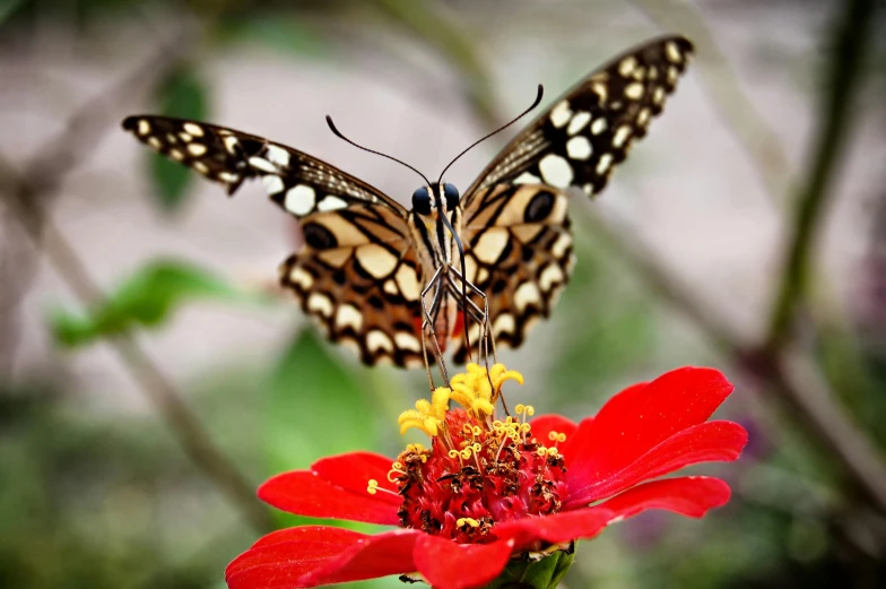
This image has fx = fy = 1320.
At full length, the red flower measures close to 6.1 centimeters.
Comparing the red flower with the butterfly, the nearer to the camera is the red flower.
